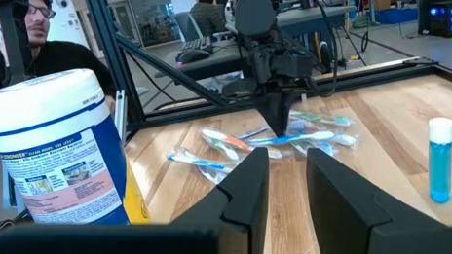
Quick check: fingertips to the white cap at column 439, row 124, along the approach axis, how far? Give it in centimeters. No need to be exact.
Approximately 20 cm
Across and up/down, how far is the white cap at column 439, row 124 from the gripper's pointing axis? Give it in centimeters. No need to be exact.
Right by 18 cm and down by 8 cm
